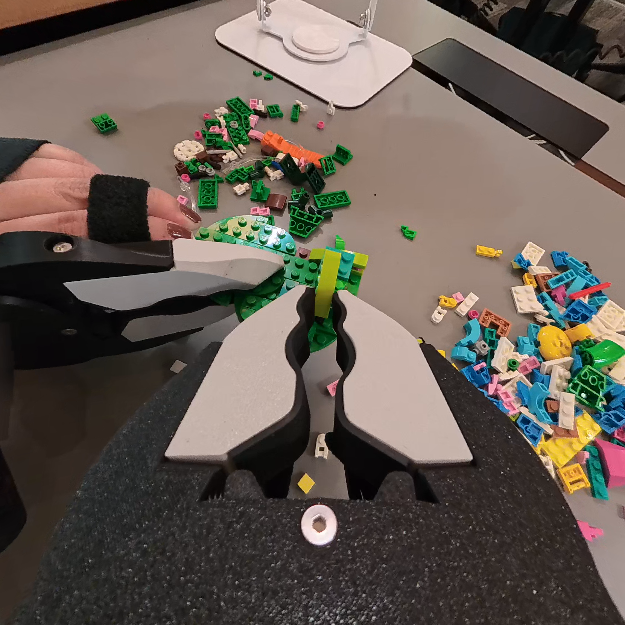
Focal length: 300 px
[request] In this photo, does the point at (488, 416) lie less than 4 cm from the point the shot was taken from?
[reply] no
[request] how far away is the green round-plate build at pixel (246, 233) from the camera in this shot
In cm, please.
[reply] Close to 17.5 cm.
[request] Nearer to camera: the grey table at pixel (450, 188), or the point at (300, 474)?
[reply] The point at (300, 474) is nearer the lens.
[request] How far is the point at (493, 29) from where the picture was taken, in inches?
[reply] The depth is 67.7 in.
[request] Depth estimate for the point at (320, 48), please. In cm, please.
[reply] Roughly 38.3 cm from the viewpoint.
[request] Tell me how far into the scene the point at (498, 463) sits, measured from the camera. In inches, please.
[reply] I'd estimate 2.4 in.
